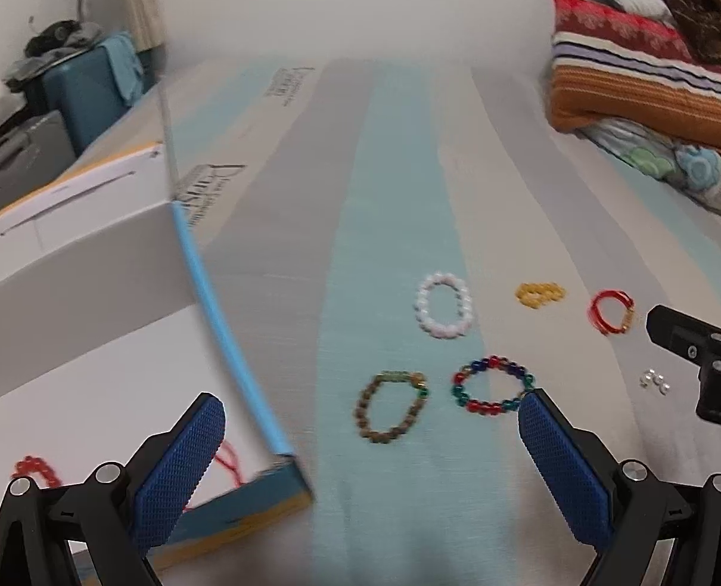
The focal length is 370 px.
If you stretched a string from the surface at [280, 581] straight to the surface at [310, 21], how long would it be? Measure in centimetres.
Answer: 128.8 centimeters
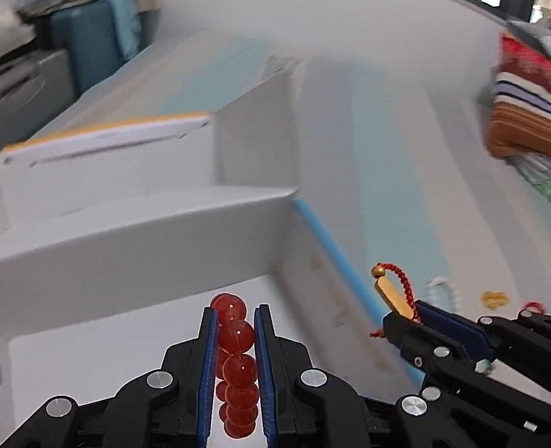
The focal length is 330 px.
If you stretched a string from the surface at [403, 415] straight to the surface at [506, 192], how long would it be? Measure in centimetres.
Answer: 87.2 centimeters
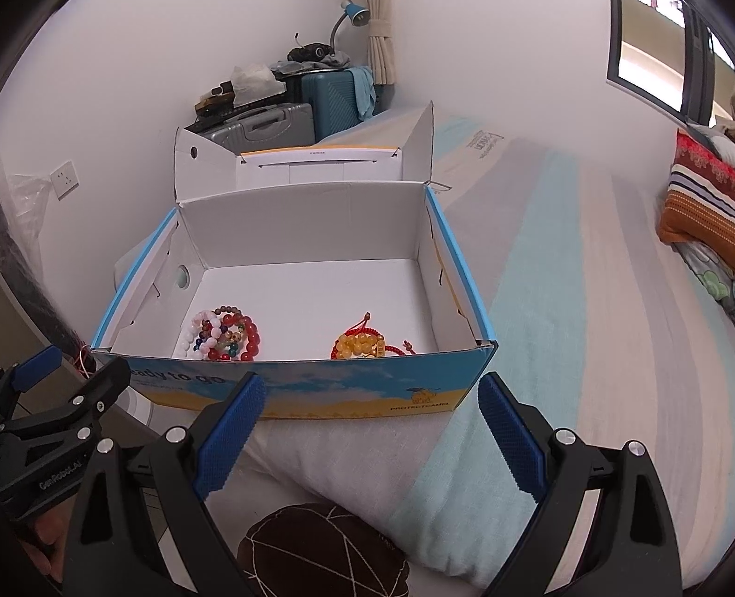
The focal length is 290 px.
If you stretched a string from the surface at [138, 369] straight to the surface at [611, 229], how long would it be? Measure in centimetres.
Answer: 92.3 centimeters
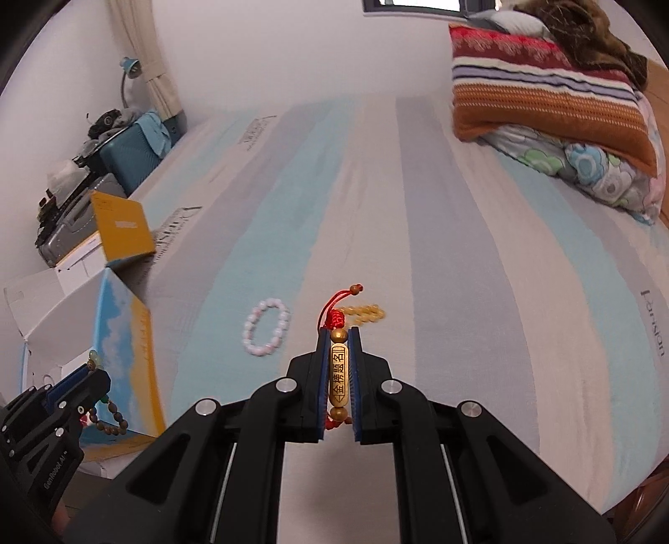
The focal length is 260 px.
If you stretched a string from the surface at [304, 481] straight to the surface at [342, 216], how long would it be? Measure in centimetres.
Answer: 39.6 centimeters
